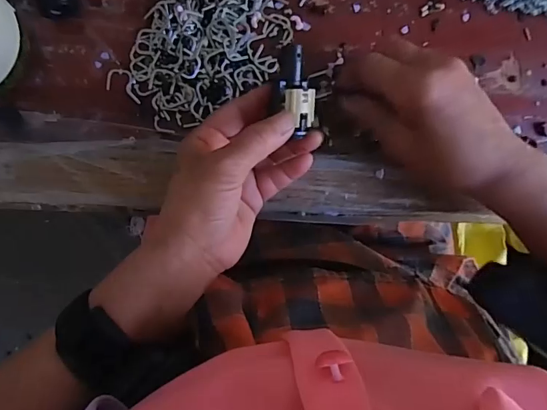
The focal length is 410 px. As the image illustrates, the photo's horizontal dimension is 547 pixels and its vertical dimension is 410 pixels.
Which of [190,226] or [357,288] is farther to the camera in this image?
[357,288]

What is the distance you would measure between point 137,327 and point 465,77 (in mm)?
234

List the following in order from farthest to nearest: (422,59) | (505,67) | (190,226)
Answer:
1. (505,67)
2. (422,59)
3. (190,226)

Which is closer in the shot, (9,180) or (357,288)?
(9,180)

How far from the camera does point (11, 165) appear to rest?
268 mm

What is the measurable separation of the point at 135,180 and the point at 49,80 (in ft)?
0.335

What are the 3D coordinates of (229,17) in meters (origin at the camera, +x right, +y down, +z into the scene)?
(-0.034, -0.137, 0.301)

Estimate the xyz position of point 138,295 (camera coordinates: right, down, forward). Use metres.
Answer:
(-0.076, 0.050, 0.221)

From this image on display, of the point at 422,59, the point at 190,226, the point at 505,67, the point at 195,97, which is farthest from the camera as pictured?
the point at 505,67

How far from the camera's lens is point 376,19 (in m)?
0.327

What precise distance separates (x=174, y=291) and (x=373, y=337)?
0.121 m

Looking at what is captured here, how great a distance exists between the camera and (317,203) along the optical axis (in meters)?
0.304

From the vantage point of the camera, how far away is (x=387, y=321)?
0.274m

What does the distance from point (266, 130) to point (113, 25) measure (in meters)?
0.165

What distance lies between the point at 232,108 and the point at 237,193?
6.1 cm

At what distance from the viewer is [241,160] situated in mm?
222

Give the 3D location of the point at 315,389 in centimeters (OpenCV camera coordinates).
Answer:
(1.4, 7.0, 16.2)

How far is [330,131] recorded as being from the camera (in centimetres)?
31.7

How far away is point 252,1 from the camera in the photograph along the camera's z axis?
0.309 metres

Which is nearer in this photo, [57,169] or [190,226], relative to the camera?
[190,226]

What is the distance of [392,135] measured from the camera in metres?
0.280

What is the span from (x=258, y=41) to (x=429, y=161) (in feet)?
0.480

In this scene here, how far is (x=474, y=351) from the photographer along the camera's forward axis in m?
0.294
